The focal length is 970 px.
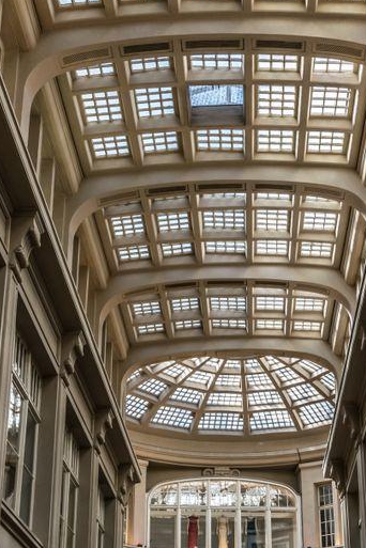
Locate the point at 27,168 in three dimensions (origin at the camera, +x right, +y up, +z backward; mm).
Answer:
(-2536, 1717, -16218)

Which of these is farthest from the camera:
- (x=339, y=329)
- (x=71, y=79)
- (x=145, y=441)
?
(x=145, y=441)

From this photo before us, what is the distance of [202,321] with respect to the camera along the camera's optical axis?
31.0 m

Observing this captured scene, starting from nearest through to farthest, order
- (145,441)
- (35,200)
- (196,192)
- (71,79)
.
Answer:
(35,200), (71,79), (196,192), (145,441)

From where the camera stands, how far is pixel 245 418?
42.4m

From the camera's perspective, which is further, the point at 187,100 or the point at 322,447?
the point at 322,447

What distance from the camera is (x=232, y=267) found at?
2759cm

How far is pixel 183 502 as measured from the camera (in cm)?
4177

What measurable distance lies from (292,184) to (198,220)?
309 cm

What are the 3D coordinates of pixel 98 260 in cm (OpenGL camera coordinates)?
(-223, 36, -2611)

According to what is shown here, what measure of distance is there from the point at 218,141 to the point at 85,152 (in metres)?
3.15

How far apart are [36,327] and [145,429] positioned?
23.3m

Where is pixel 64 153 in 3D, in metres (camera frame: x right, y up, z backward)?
(-2.57, 2.62, -21.64)

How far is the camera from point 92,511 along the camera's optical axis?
2479cm

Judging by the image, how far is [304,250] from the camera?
27278 millimetres

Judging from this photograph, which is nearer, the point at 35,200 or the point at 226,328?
the point at 35,200

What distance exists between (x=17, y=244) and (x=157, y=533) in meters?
27.1

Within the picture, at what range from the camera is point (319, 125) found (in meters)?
22.1

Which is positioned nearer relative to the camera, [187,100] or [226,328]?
[187,100]

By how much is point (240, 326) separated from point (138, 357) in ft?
11.5

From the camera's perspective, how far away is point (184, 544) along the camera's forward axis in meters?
41.1

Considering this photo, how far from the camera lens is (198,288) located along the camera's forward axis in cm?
2912

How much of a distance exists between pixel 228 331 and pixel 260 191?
28.8 feet
